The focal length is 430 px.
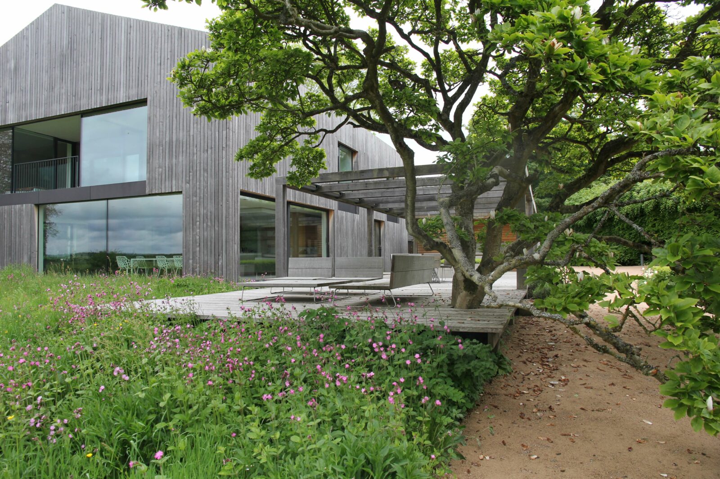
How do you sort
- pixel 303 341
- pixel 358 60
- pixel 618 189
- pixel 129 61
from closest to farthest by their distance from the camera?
pixel 618 189, pixel 303 341, pixel 358 60, pixel 129 61

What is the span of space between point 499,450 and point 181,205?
32.9ft

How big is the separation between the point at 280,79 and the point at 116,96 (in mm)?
9447

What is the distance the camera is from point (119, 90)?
1156cm

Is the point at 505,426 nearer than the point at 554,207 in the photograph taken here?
Yes

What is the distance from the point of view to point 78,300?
17.4 ft

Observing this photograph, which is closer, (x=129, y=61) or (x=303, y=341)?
(x=303, y=341)

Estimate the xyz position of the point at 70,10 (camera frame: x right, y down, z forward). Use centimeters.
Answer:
(-841, -666, 1234)

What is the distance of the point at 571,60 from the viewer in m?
2.36

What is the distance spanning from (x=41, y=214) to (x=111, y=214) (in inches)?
121

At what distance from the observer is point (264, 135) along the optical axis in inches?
232

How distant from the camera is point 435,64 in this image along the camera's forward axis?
511cm

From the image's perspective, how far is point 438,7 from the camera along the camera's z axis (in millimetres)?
4723

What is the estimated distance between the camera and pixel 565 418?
10.8 ft

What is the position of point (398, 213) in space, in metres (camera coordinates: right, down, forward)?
(1.09, -0.72, 11.93)

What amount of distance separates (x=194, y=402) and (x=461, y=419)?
1.88 meters

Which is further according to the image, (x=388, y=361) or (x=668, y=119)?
(x=388, y=361)

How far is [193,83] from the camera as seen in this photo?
15.3 feet

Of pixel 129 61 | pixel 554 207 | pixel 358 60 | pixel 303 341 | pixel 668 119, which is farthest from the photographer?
pixel 129 61

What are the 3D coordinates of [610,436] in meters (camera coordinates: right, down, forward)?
(1.76, 1.38, 2.99)

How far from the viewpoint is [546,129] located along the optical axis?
402 centimetres

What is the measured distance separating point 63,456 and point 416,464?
1.82 meters

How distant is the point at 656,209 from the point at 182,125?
1481 cm
